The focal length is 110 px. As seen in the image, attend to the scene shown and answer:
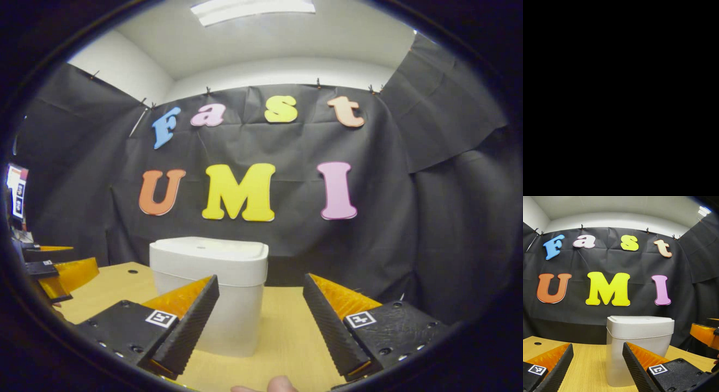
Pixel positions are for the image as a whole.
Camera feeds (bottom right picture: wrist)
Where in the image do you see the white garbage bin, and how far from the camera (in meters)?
(640, 331), 0.224 meters

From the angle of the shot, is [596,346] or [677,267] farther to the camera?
[677,267]

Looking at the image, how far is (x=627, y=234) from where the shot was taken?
945mm

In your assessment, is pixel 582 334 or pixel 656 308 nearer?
pixel 582 334

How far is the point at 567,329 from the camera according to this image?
1.978 feet

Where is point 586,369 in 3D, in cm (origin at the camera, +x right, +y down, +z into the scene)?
(-12.4, 36.6, 31.3)

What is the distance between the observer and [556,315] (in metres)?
0.611

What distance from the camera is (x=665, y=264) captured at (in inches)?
35.09

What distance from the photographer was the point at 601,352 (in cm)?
51.4

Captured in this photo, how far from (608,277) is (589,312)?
0.327m

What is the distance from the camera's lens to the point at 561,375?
0.209 ft

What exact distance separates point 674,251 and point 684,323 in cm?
79.5

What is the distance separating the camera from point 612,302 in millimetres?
753

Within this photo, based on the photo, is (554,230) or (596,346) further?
(554,230)

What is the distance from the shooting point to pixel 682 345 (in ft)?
2.364

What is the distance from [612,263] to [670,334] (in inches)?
29.25

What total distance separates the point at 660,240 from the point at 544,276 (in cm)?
121.5

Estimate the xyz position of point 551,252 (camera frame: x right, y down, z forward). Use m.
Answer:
(-0.611, -0.456, 0.739)
